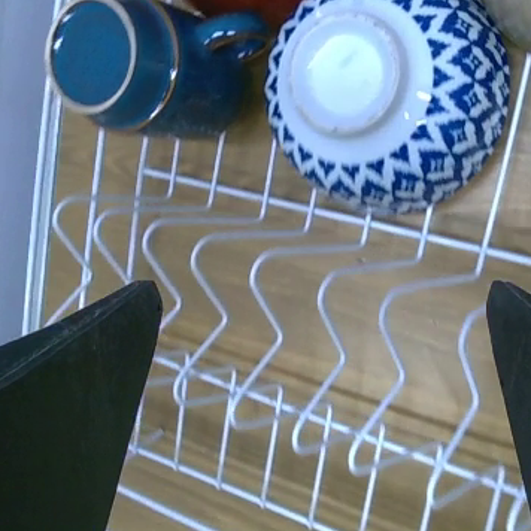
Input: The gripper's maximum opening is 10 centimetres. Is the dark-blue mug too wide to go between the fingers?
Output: no
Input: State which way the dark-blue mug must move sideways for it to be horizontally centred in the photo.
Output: right
